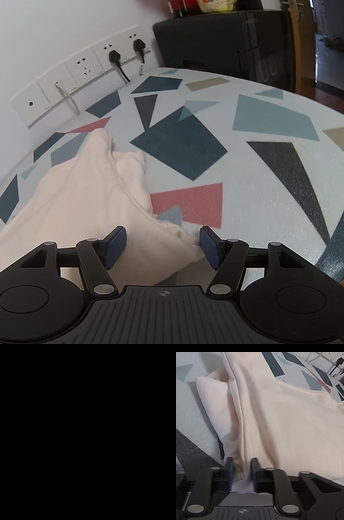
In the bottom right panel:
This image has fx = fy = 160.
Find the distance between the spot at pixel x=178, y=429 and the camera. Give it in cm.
Around 17 centimetres.

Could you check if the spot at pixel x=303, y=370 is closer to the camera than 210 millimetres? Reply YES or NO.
NO

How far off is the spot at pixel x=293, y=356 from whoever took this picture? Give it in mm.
The spot at pixel x=293, y=356 sits about 546 millimetres away.

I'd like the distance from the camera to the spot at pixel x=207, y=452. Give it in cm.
18 centimetres.

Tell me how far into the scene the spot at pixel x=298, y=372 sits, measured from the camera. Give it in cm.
Around 48 centimetres.

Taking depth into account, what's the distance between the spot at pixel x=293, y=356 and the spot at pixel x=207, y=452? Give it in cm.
Just about 52 centimetres.

